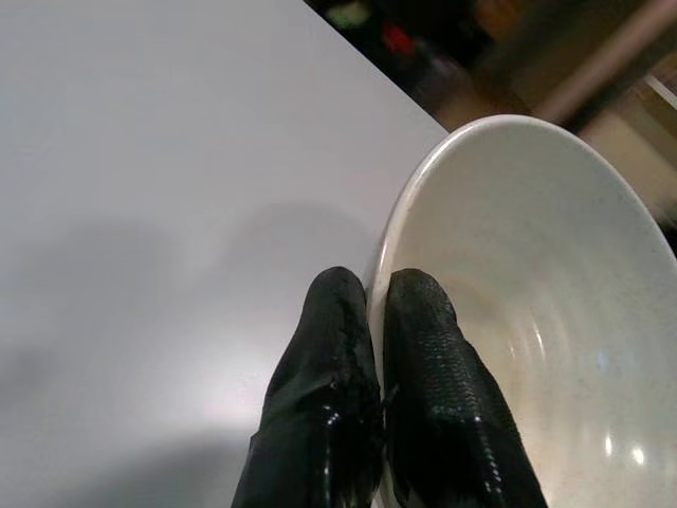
> Roughly how far is the white bowl at (530, 316) from the surface at (345, 277) in the actual scene in centimetres?
12.1 cm
> Check which of the white bowl at (530, 316) and the surface at (372, 430) is farther from the camera.
The white bowl at (530, 316)
> Estimate how far from the lens the surface at (85, 395) is. In centimetres, please.
15.4 cm
